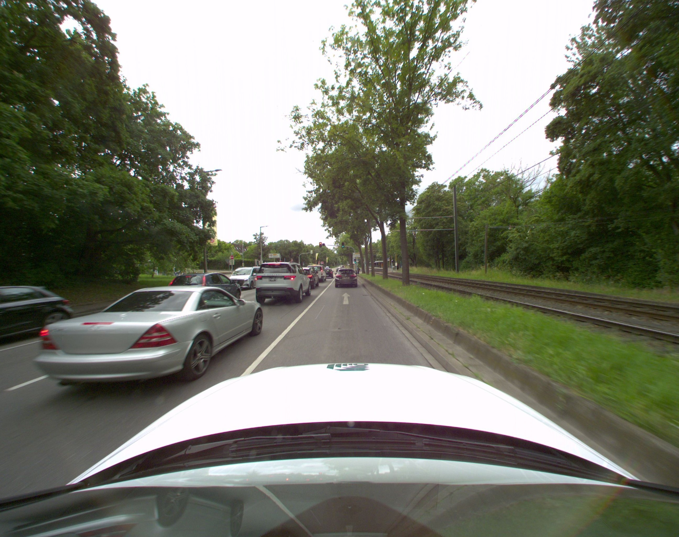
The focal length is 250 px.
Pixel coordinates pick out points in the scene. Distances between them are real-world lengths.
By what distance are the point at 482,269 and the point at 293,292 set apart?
67.4 ft

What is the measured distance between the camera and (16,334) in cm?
613

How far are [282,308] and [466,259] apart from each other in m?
30.7

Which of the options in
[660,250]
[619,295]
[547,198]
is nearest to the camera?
[619,295]

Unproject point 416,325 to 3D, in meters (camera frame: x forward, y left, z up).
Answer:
(5.88, -1.67, -1.34)

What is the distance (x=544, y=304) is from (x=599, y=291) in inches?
189

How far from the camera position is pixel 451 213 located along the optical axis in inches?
1459

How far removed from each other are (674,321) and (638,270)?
10.6m

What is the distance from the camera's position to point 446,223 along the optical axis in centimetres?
3616

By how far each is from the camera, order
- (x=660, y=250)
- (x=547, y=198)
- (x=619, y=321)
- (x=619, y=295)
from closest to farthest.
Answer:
(x=619, y=321), (x=619, y=295), (x=660, y=250), (x=547, y=198)

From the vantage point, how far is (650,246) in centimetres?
1197

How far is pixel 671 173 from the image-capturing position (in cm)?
1203

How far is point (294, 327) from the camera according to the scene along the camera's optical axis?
6640 millimetres

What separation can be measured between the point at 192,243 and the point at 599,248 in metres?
28.1

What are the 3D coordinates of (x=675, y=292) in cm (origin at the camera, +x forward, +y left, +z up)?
(1007, -1311, -100)

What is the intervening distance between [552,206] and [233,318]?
21684 mm

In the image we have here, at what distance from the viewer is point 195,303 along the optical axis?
12.7 feet

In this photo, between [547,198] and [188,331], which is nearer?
[188,331]

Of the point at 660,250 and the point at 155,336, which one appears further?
the point at 660,250

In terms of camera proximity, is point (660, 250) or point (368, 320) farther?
point (660, 250)

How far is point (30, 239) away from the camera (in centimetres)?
1758

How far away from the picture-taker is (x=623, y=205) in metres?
12.4

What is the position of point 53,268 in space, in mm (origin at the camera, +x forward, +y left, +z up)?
(13078, 14997, -51)
